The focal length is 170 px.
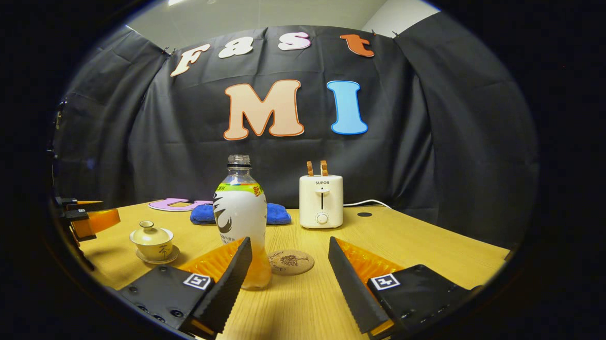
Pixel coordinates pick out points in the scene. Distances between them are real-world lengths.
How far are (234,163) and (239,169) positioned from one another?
1.1 cm

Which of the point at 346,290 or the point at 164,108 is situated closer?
the point at 346,290

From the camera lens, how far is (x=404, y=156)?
2.308ft

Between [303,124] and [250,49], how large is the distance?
67.4 cm

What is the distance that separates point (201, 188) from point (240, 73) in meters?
0.76

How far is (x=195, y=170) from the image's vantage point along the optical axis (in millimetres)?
772

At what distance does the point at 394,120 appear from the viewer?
70.3 cm

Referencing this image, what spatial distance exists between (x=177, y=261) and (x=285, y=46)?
117.5 cm

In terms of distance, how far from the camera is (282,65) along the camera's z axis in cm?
71.9

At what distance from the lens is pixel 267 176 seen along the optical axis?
29.94 inches

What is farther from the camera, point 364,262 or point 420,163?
point 420,163

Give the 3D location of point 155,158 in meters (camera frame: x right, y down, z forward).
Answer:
(-0.920, -0.080, 0.732)

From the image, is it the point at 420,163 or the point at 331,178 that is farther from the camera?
the point at 420,163

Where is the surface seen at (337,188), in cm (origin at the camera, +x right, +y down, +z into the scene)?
(9.8, 5.8, 46.0)

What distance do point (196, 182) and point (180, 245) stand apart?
0.60m

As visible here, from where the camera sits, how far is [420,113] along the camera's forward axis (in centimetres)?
68.8

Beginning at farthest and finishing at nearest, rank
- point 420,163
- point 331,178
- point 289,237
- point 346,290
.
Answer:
point 420,163 → point 331,178 → point 289,237 → point 346,290

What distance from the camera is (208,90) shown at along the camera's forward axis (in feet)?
2.38

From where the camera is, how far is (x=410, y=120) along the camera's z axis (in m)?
0.70

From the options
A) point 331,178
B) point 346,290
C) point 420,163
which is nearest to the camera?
point 346,290

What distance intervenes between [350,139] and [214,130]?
0.68 metres

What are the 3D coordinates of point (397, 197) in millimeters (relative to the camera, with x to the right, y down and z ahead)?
(470, 153, 717)

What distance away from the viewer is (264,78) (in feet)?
2.35
